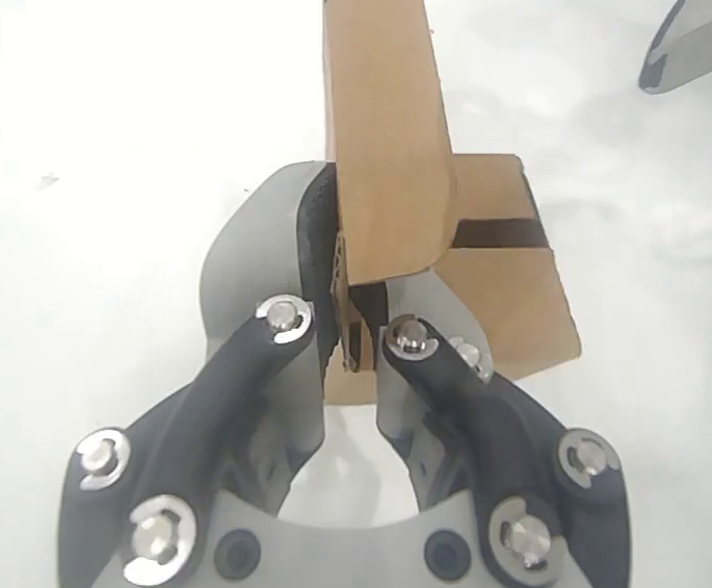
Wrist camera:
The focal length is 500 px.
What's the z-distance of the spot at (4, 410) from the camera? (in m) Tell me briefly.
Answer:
It's roughly 0.22 m from the lens.
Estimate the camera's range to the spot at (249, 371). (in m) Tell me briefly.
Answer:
0.09 m, roughly.
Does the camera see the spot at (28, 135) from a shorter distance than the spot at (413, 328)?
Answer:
No
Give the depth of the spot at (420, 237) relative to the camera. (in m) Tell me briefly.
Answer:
Estimated at 0.09 m.
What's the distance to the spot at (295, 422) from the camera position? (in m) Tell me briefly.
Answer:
0.09 m or so.
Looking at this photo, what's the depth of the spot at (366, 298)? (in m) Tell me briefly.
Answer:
Around 0.10 m.
